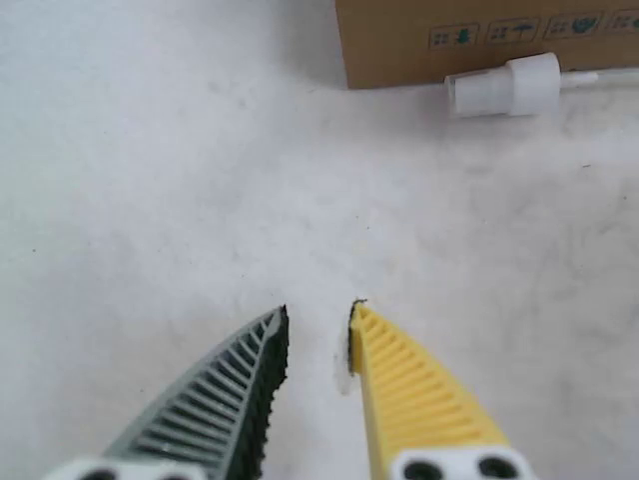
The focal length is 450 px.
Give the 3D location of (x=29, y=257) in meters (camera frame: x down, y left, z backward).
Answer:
(0.007, 0.133, -0.207)

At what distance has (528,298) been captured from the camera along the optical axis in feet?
0.560

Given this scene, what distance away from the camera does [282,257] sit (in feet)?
0.623

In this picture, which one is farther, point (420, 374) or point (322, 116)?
point (322, 116)

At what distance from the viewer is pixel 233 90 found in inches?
8.91

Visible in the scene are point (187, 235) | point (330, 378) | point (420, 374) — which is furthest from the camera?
point (187, 235)

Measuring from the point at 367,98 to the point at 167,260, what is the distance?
11.8 cm

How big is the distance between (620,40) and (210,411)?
0.205 metres

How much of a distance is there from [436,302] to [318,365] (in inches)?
2.04

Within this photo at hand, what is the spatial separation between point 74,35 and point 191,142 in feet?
0.364

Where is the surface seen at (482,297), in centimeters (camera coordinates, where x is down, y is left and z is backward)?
(2.1, -6.2, -17.3)

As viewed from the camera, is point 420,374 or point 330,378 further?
point 330,378

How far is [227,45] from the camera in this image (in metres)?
0.238

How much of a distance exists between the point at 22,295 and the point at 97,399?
0.062 meters

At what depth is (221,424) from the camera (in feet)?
0.284

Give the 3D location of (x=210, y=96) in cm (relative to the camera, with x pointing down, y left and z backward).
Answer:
(-7.3, 5.5, -22.7)

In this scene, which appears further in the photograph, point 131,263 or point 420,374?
point 131,263

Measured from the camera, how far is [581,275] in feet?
0.562

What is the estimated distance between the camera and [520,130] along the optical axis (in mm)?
196

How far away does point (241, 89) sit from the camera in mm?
226

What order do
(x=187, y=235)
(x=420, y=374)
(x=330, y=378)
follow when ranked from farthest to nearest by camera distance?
(x=187, y=235) > (x=330, y=378) > (x=420, y=374)

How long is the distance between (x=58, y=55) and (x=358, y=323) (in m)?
0.237

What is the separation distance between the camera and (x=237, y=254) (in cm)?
19.3
